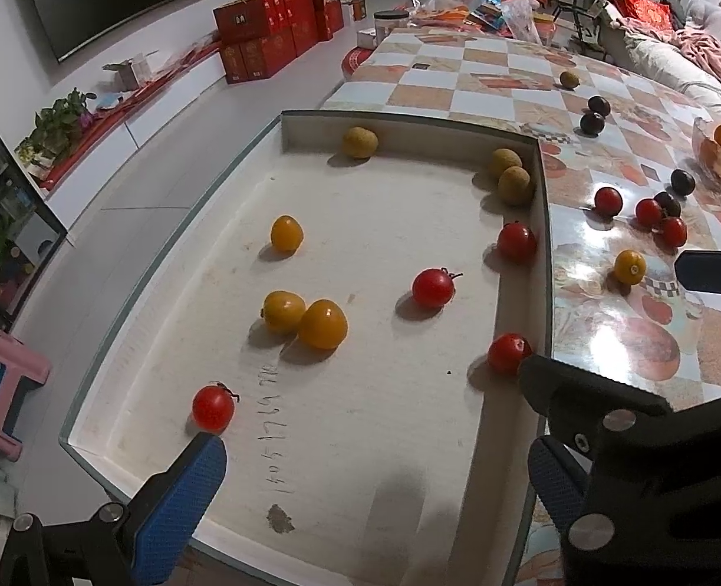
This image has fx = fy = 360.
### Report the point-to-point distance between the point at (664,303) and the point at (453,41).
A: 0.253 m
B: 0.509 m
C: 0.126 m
B

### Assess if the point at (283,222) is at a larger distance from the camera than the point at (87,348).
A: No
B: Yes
A

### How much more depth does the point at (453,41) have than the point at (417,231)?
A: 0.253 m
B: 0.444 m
A

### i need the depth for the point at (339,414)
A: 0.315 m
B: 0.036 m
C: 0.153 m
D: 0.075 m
C

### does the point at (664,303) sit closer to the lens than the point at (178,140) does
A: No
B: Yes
B

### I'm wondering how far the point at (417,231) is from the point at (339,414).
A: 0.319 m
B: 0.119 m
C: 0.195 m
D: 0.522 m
B

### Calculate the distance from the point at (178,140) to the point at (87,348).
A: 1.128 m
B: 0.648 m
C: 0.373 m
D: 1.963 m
A

